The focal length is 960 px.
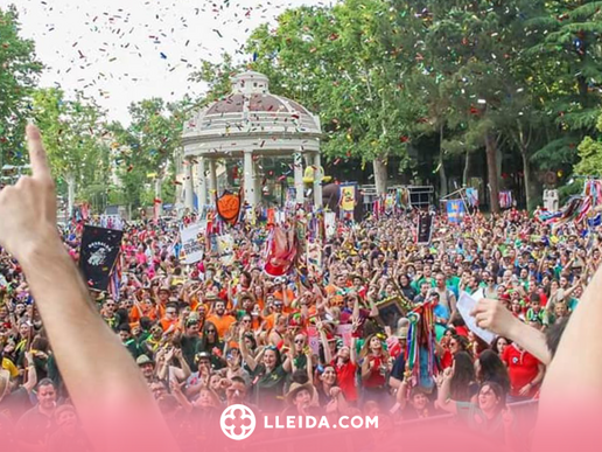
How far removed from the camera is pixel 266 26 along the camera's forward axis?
63.1 metres

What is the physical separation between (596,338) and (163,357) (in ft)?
29.4

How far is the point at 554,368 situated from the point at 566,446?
0.11 metres

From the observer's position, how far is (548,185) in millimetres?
47710

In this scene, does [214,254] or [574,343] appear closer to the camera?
[574,343]

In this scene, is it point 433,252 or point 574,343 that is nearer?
point 574,343

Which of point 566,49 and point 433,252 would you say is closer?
point 433,252

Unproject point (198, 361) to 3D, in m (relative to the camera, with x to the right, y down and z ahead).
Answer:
(-1.07, 1.42, 10.10)

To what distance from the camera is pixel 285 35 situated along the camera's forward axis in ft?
191

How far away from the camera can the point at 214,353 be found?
1069 centimetres

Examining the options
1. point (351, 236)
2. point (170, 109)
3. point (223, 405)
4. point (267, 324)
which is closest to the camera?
point (223, 405)

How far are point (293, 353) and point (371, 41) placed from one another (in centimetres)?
4448

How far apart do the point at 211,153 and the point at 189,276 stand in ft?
122

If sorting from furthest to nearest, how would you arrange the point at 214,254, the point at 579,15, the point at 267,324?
the point at 579,15 > the point at 214,254 > the point at 267,324

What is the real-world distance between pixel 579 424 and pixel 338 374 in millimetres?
8178

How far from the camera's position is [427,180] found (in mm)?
64328

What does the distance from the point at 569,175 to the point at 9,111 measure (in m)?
27.0

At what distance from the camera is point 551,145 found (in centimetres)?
4471

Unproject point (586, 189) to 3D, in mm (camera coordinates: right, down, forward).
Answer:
(8232, -1044, 27781)

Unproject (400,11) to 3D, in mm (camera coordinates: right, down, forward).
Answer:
(5002, -10765, 48259)

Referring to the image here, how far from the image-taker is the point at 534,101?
47.8 metres

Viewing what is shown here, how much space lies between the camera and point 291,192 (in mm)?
62655

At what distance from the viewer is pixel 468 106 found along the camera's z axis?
152ft
